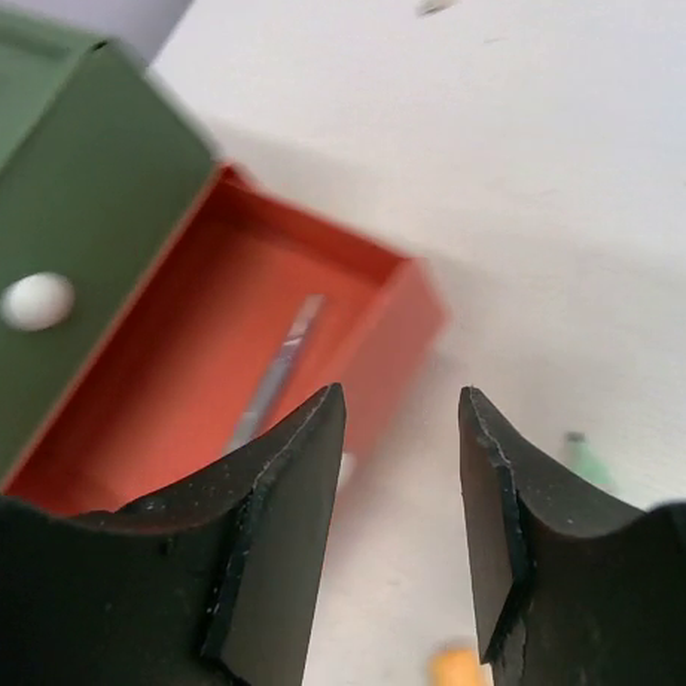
fingertip-to-white knob at pixel (34, 302) lateral offset = 0.134 metres to the left.
forward gap from fingertips along the gripper's axis to the white knob at pixel (34, 302) = 0.059 metres.
